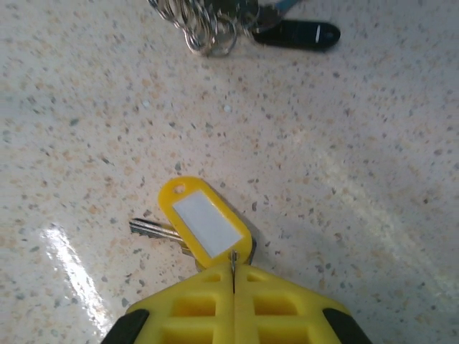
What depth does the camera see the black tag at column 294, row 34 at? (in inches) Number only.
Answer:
6.1
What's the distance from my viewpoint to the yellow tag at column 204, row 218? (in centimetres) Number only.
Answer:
10.9
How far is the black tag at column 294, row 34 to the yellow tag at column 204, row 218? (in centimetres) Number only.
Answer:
11.6
